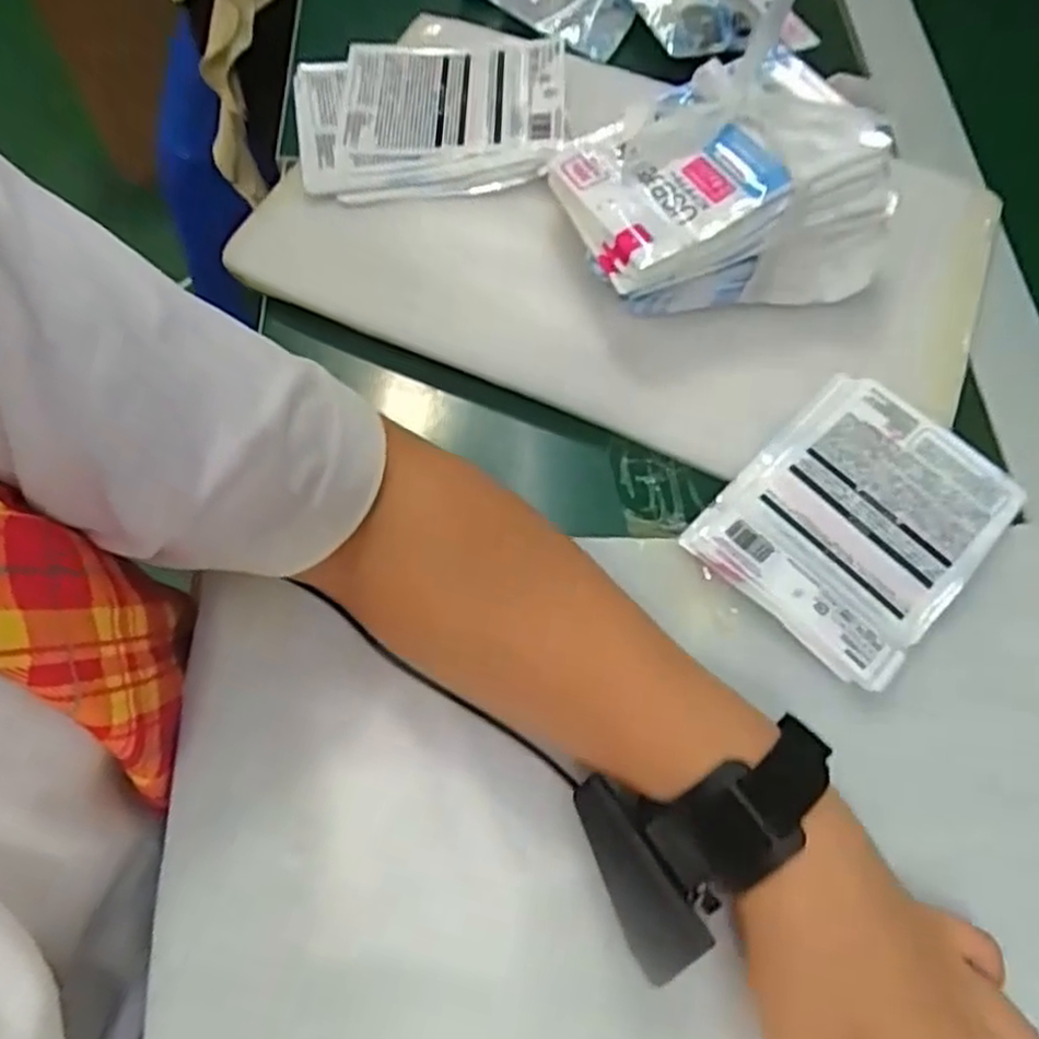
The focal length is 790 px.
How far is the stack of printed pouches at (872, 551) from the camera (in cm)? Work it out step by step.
Edge pixels: (949, 430), (788, 631)
Real span ≈ 12.6 cm
Span in pixels = √((949 − 788)² + (631 − 430)²) = 258 px
Depth = focal length × real span ÷ span in pixels = 790 × 12.6 ÷ 258 = 38.6 cm
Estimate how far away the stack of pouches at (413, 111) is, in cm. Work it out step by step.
Edge pixels: (295, 123), (566, 117)
Real span ≈ 16.8 cm
Span in pixels = √((566 − 295)² + (123 − 117)²) = 271 px
Depth = focal length × real span ÷ span in pixels = 790 × 16.8 ÷ 271 = 49.0 cm
